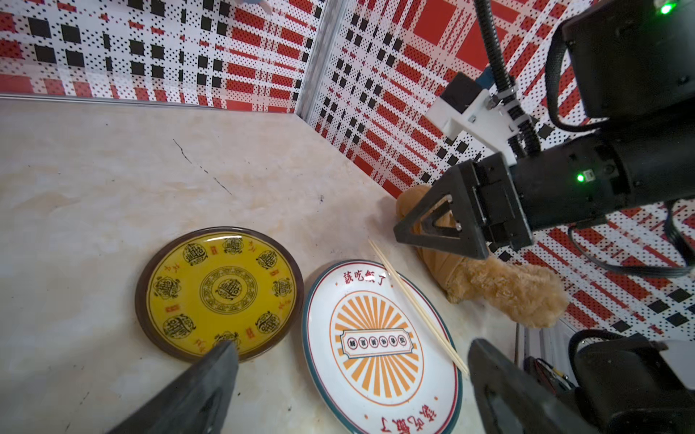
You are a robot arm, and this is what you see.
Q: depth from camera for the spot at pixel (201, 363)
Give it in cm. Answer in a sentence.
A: The depth of the spot at pixel (201, 363) is 8.0 cm.
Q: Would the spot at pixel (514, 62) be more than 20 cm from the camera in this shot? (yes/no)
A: Yes
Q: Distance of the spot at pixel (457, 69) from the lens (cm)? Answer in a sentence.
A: The spot at pixel (457, 69) sits 52.5 cm from the camera.
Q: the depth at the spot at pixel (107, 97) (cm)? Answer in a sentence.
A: Relative to the camera, the spot at pixel (107, 97) sits at a depth of 42.9 cm.
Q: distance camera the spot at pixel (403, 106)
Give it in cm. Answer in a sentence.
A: The camera sees the spot at pixel (403, 106) at a depth of 60.7 cm.
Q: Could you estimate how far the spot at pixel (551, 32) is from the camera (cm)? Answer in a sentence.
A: The camera sees the spot at pixel (551, 32) at a depth of 43.3 cm.
